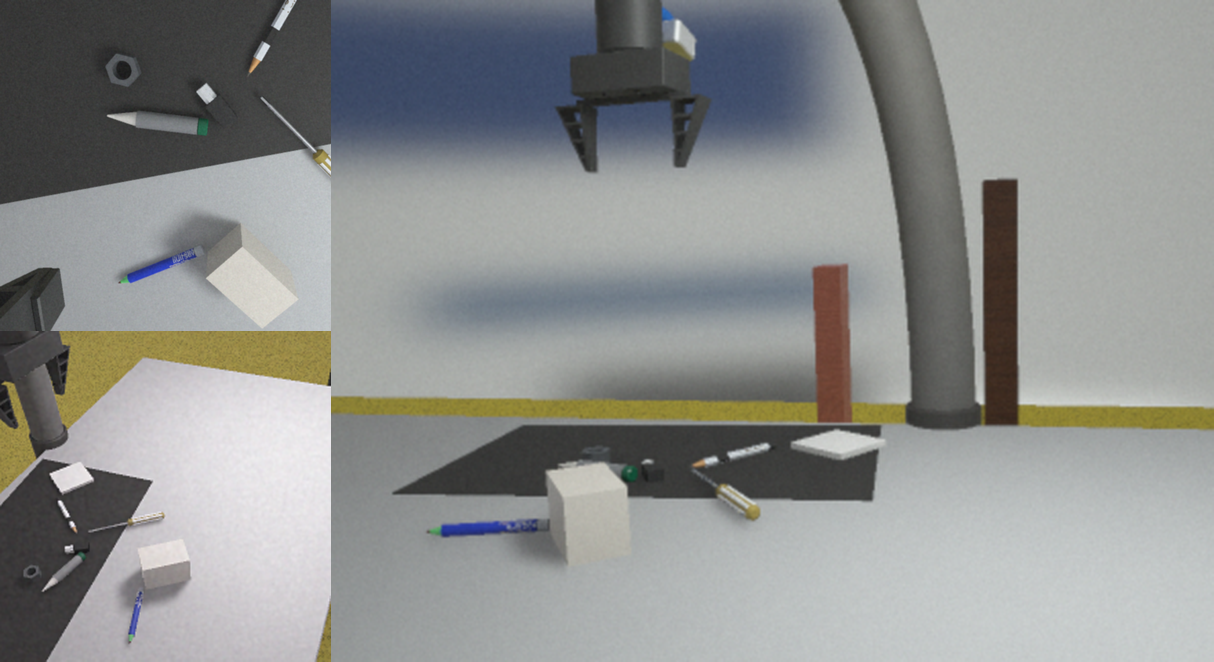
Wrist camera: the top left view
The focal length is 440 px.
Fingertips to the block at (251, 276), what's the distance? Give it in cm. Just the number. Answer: 28.6
